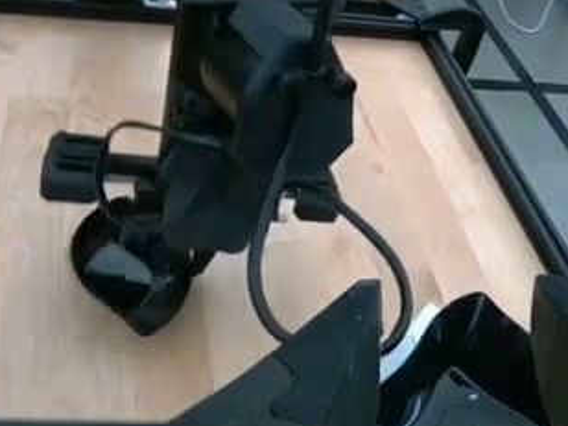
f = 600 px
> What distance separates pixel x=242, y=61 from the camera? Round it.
The depth is 27cm.
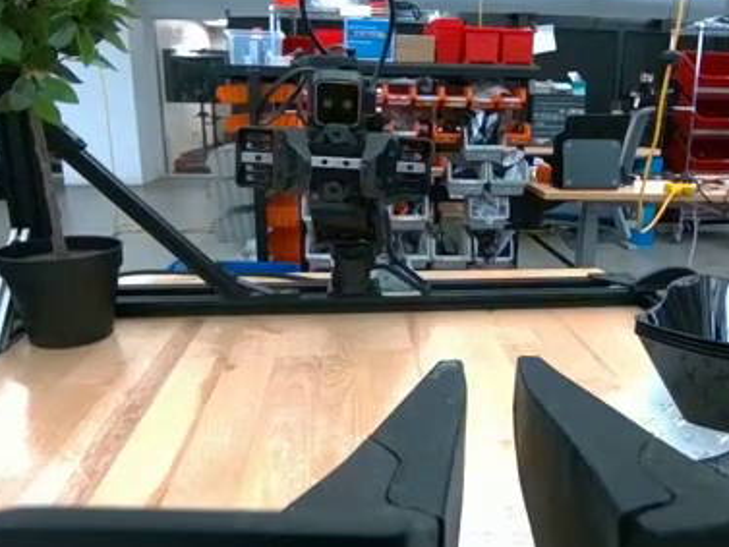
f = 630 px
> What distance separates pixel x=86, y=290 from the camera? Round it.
The depth is 67cm.
